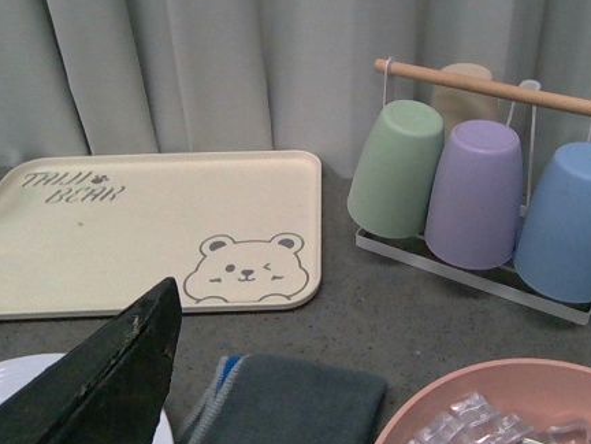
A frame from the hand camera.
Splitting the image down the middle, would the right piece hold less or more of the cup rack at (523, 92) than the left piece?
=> more
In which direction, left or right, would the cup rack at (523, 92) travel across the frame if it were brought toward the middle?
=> left
